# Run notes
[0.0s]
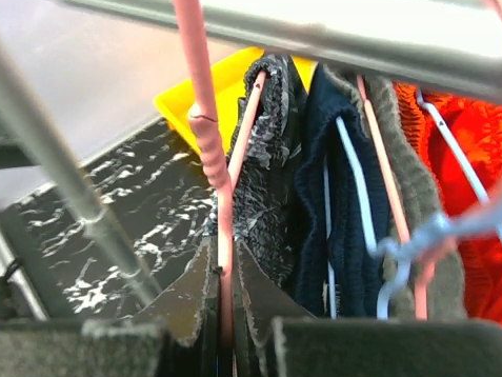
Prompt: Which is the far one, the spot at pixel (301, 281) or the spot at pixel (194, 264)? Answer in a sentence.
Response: I think the spot at pixel (301, 281).

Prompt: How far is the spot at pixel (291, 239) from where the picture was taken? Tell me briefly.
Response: Estimated at 25.2 cm.

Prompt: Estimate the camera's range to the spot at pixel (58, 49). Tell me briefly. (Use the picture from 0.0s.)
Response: Maybe 68.5 cm.

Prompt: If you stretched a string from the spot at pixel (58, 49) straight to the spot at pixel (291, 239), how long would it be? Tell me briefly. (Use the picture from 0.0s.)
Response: Straight line: 62.1 cm.

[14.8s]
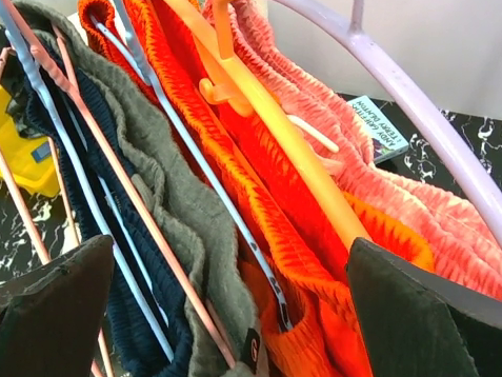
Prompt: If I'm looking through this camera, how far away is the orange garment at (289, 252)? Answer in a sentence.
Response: I'd estimate 18.6 cm.

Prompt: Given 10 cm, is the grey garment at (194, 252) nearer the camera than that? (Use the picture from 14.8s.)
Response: no

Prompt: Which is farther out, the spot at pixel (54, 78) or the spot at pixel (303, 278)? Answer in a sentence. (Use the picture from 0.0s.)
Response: My answer is the spot at pixel (54, 78).

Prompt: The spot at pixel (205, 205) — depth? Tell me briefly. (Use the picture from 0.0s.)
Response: 71.8 cm, roughly.

